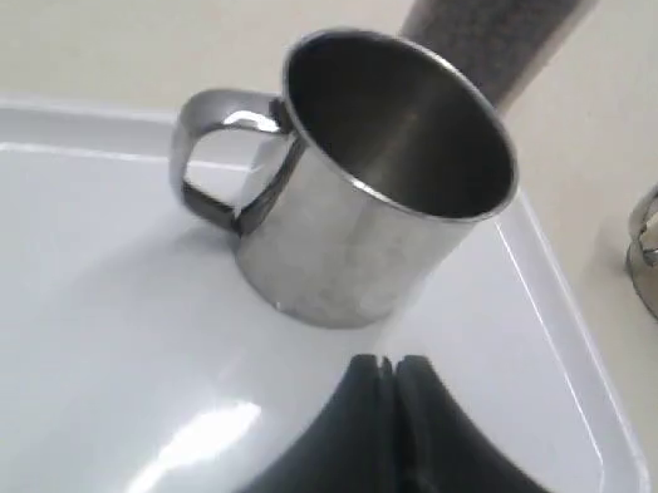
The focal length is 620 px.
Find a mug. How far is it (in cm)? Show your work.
Location: (399, 159)
Endpoints: (236, 254), (449, 64)
Apparent size = sqrt((449 - 236)**2 + (254 - 64)**2) = 285 px
Real size ~ 10.7 cm
Distance = focal length * real size / apparent size = 620 * 10.7 / 285 = 23.3 cm
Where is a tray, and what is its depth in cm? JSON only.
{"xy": [157, 385], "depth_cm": 20.6}
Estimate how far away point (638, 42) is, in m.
0.549
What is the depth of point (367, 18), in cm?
38.4
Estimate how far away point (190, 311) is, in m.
0.225
